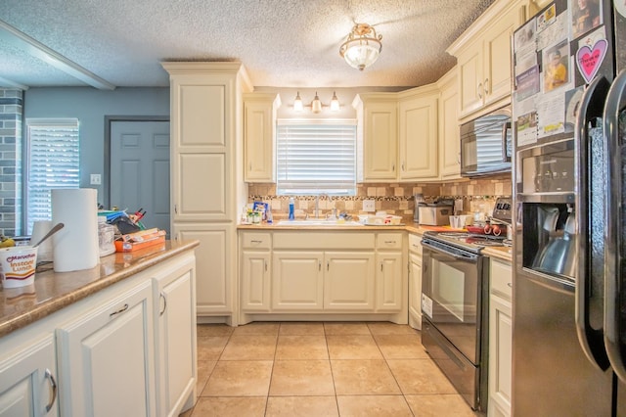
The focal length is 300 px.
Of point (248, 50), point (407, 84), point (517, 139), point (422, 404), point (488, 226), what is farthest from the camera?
point (407, 84)

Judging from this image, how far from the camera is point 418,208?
308 centimetres

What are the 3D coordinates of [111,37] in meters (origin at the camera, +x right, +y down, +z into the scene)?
(-1.56, -1.33, 2.32)

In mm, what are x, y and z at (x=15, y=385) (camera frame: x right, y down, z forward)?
(-632, 375, 632)

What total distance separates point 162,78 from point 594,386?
3706mm

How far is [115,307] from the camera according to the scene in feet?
3.22

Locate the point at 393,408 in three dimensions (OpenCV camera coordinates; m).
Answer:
(0.45, 1.11, 1.65)

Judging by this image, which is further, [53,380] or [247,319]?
[247,319]

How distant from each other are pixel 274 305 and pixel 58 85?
10.9 ft

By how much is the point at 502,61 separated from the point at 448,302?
1532 millimetres

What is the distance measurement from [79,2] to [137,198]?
185cm

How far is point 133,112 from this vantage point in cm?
327

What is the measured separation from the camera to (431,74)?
296 centimetres

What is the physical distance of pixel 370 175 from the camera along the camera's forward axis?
304cm

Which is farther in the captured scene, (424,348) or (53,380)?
(424,348)

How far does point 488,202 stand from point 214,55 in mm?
2643

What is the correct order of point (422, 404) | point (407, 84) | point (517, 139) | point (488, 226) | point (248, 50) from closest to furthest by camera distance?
point (517, 139) → point (422, 404) → point (488, 226) → point (248, 50) → point (407, 84)

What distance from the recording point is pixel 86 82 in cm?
310

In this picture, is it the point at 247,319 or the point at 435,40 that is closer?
the point at 435,40

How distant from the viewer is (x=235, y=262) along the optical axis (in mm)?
2715

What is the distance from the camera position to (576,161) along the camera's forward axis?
2.63 ft

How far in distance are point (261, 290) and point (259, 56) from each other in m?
2.08

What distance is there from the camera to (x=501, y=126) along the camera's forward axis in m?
1.79
